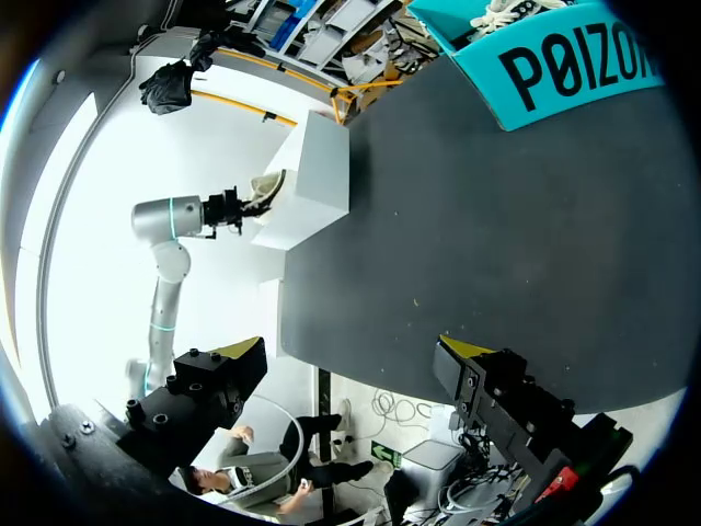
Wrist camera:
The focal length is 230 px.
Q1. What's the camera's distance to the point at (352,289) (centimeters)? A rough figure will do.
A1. 48 cm

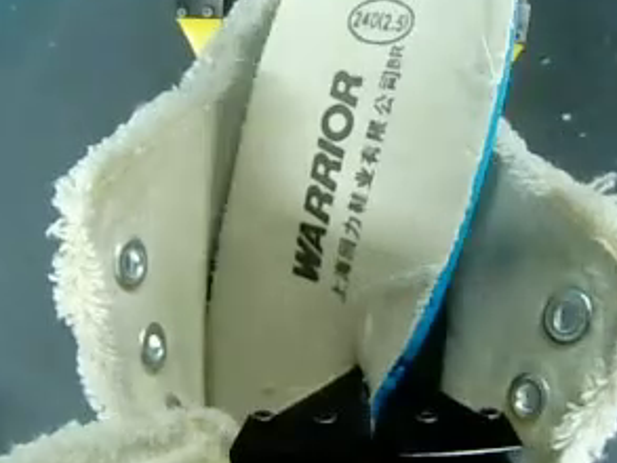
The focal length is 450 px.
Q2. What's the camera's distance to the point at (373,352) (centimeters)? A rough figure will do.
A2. 10 cm

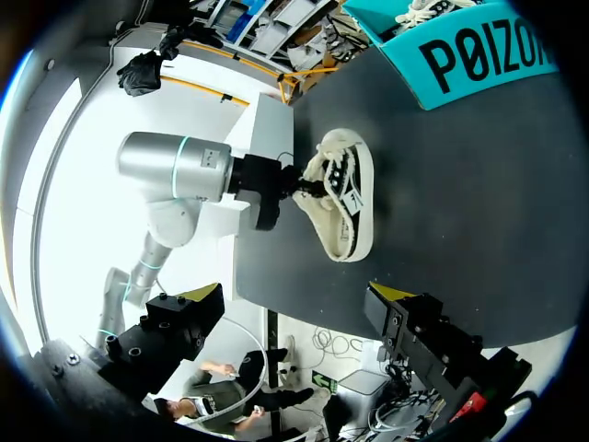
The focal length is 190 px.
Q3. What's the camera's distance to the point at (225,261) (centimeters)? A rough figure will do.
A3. 136 cm

